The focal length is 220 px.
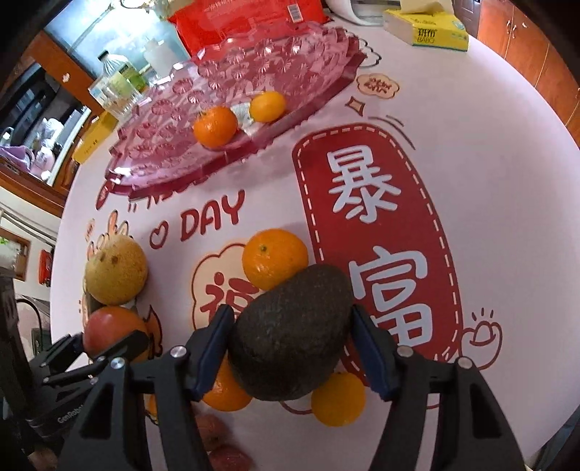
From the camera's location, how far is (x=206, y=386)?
2.56 inches

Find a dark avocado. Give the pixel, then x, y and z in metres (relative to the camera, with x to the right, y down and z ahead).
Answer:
(290,332), at (0.000, 0.034, 0.086)

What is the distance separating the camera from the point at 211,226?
0.595 ft

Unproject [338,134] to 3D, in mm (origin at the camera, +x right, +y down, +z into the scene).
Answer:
(43, -103, 175)

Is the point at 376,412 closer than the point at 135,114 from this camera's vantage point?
Yes

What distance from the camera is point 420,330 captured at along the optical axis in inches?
4.71

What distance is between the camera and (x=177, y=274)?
0.178 metres

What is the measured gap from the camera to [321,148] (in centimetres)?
17.5

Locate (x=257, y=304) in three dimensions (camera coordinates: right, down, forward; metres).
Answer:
(-0.016, 0.026, 0.100)

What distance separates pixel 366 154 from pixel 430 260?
97 mm

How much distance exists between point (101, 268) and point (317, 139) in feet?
0.721

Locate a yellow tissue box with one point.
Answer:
[428, 30]

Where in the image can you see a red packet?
(250,18)

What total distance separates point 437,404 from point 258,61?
40.1 centimetres

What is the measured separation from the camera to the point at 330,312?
9.4cm

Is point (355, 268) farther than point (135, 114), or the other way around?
point (135, 114)

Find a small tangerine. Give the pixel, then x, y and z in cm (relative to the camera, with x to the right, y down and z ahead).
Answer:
(267, 106), at (-2.2, -13.4, 17.5)

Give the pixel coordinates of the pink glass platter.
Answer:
(225, 75)

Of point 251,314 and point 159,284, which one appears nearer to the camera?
point 251,314

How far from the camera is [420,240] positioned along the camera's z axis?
13.5 cm

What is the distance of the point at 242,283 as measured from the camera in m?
0.160

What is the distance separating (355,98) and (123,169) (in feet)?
0.796
